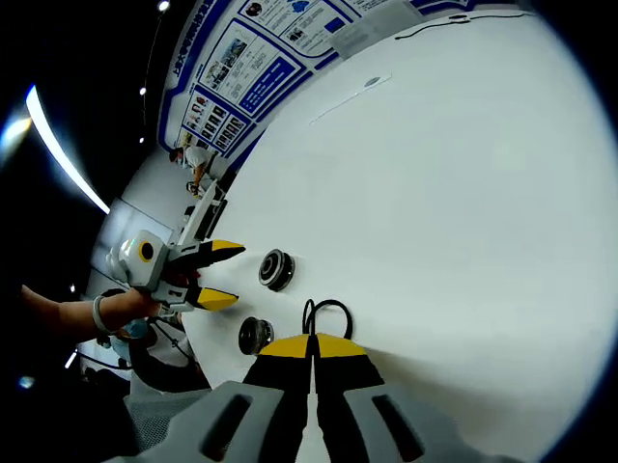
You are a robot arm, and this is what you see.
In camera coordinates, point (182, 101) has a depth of 208.7 cm.
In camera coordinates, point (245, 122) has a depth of 242.7 cm.
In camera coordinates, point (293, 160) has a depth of 37.8 cm.
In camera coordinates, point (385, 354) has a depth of 10.5 cm.
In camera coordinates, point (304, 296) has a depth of 18.1 cm.
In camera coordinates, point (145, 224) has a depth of 310.5 cm.
